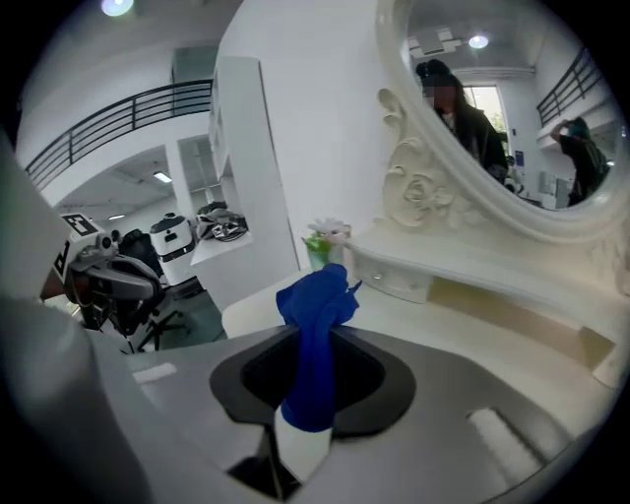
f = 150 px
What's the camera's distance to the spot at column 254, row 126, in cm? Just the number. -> 63.8
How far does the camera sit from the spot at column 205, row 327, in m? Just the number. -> 1.193
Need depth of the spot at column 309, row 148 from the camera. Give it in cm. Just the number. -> 52.2
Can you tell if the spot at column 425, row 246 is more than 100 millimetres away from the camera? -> yes
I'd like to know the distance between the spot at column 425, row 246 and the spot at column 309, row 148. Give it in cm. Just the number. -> 54.1
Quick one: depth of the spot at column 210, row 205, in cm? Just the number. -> 172.2
